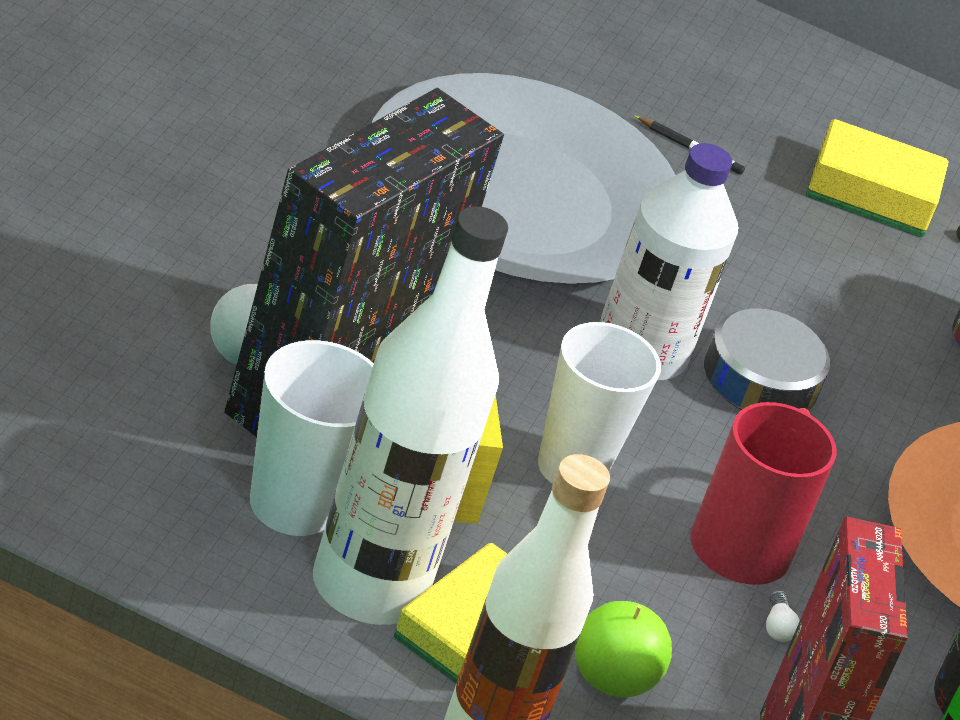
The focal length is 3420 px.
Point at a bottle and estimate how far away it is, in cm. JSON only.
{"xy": [535, 606], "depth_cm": 199.0}
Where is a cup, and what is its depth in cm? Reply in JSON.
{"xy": [596, 394], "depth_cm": 222.6}
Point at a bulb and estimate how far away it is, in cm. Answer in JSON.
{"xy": [781, 618], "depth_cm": 222.0}
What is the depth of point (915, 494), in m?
2.359
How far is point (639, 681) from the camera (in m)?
2.129
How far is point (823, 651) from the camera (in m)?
2.044
